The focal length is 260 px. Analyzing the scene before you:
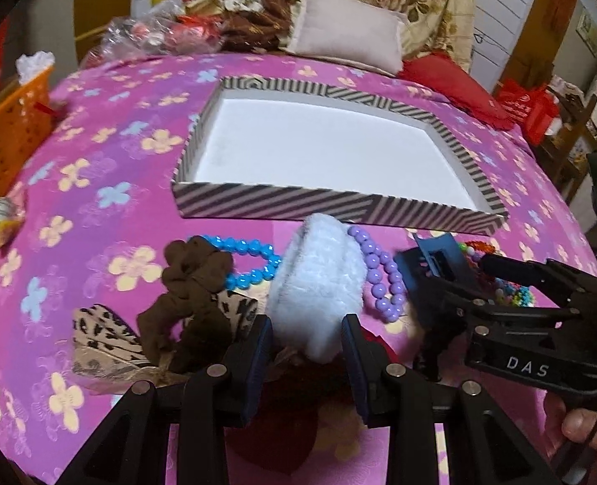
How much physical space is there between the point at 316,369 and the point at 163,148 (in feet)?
0.847

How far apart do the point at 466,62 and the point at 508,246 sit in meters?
0.986

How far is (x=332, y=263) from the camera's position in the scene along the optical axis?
13.3cm

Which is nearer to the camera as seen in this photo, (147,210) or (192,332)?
(192,332)

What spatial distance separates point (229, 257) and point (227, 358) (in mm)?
78

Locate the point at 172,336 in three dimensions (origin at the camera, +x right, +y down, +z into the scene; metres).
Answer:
(-0.076, 0.056, 0.134)

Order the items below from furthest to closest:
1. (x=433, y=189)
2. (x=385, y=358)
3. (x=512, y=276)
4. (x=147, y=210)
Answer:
(x=433, y=189)
(x=147, y=210)
(x=512, y=276)
(x=385, y=358)

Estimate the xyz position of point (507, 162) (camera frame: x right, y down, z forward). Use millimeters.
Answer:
(472, -192, 421)

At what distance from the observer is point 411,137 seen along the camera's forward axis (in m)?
0.336

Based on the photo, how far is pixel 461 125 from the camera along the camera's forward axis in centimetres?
46.7

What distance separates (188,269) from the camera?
139mm

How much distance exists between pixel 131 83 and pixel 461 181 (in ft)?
1.984

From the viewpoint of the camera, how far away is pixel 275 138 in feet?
0.877

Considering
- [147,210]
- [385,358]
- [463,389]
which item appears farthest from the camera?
[147,210]

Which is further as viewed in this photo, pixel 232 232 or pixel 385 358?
pixel 232 232

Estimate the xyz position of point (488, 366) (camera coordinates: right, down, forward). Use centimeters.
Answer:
(8.6, 5.5, 8.2)

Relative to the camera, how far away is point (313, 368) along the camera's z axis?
0.437 ft

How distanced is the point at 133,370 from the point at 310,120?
31.9 cm

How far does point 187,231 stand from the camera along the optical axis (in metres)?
0.184

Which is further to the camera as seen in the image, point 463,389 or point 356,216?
point 356,216

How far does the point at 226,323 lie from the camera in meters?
0.130

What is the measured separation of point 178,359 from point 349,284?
0.326 feet

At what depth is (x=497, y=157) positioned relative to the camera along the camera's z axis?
0.416 meters
